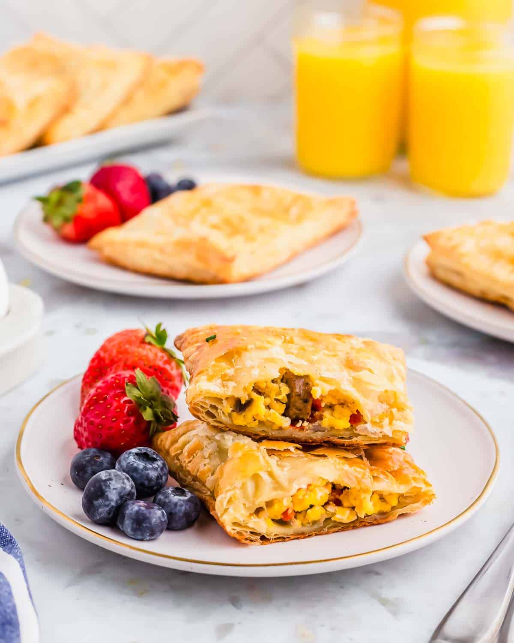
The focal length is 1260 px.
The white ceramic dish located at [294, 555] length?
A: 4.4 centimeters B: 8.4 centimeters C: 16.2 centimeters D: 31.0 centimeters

C

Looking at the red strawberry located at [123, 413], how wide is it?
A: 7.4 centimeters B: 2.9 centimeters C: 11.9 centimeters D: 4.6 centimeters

B

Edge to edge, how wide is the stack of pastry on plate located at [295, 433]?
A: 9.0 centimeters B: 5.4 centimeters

A

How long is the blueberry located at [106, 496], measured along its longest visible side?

2.0 centimeters

